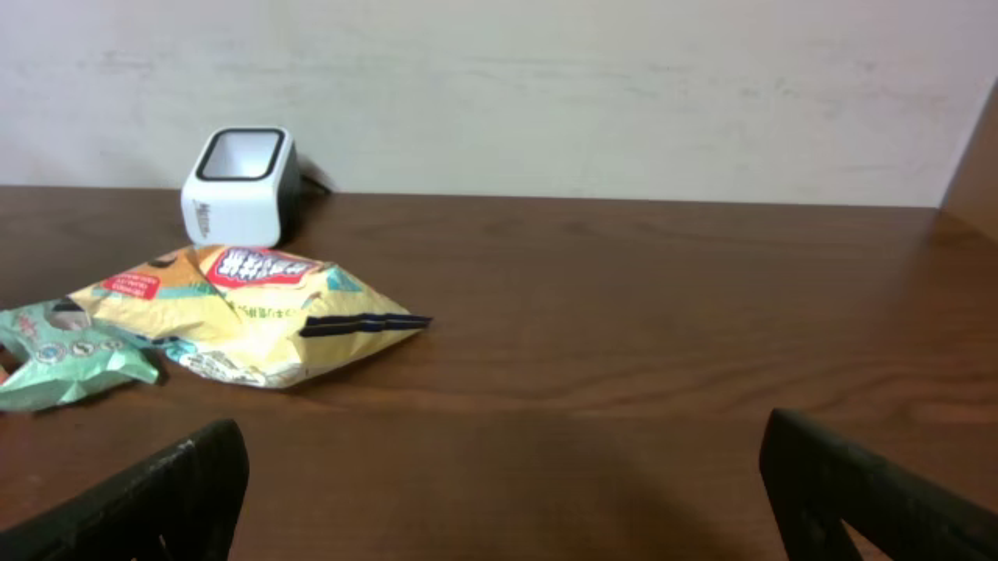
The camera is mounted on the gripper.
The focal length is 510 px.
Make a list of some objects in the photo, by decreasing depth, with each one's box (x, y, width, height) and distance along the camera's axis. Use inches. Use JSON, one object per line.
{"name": "white electronic device", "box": [181, 128, 120, 120], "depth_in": 18.3}
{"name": "yellow snack bag", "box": [70, 246, 360, 142], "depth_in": 12.8}
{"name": "green snack bag", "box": [0, 299, 157, 112], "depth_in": 12.1}

